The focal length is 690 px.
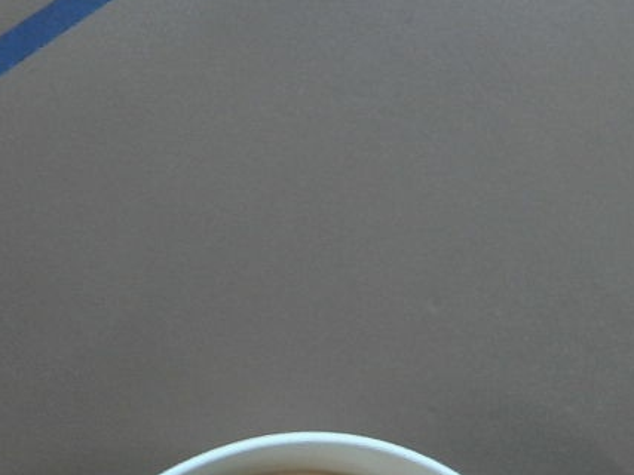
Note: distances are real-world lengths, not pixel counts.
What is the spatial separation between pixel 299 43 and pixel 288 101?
20 mm

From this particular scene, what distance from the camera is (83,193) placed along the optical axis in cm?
18.4

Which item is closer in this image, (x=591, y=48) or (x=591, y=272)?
(x=591, y=272)

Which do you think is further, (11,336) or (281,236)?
(281,236)

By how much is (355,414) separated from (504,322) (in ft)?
0.166

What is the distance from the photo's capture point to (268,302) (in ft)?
0.611

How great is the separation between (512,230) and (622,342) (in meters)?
0.044

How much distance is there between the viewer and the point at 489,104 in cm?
21.7

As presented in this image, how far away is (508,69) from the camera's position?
0.222m

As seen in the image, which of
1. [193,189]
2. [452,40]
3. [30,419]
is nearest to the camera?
[30,419]

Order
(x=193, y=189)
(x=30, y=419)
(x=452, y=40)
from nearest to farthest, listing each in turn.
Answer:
(x=30, y=419), (x=193, y=189), (x=452, y=40)

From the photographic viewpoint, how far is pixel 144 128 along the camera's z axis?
193 mm

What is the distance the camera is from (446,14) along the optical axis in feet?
0.732

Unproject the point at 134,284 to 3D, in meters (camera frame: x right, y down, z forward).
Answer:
(-0.048, 0.012, 0.180)

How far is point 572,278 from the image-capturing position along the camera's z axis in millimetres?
206

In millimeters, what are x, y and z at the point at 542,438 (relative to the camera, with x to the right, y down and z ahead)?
(61, 55, 191)

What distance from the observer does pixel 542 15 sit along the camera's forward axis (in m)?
0.230

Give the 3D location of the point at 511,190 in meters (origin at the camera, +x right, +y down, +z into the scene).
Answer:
(0.058, -0.014, 0.210)

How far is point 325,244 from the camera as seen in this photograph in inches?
7.63

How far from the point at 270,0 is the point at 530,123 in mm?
89

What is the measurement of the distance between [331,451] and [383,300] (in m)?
0.051
